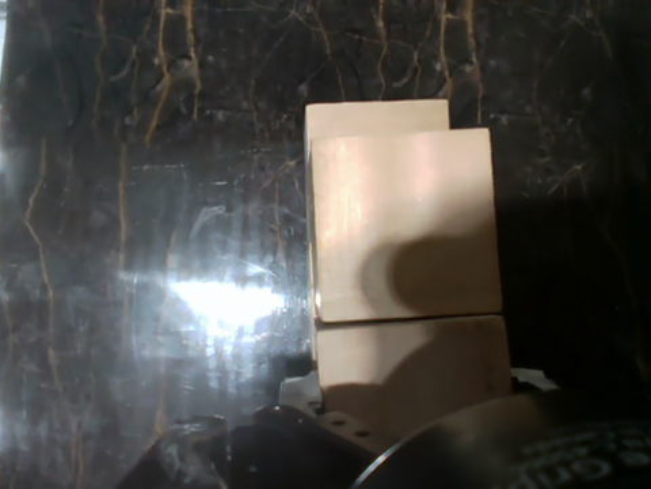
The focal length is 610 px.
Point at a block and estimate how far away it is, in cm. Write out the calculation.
Location: (408, 371)
Edge pixels: (320, 385), (508, 370)
Size in pixels = √((508 - 320)² + (385 - 370)²) = 189 px
True size ≈ 5.8 cm
Depth = focal length × true size / size in pixels = 610 × 5.8 / 189 = 18.7 cm
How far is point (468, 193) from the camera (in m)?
0.201
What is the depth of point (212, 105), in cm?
31.9
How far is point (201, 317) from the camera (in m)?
0.310
